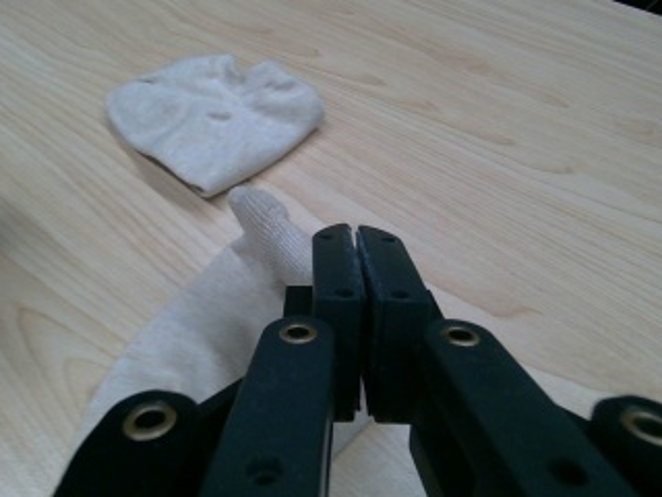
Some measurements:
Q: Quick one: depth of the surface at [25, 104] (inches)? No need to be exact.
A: 9 inches
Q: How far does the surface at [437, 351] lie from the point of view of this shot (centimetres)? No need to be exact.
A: 7 centimetres
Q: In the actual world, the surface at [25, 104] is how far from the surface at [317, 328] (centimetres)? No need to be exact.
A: 25 centimetres
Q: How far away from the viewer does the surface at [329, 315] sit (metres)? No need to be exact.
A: 0.08 metres
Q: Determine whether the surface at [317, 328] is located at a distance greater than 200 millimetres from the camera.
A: no
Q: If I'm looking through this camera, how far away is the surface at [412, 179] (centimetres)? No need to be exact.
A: 22 centimetres
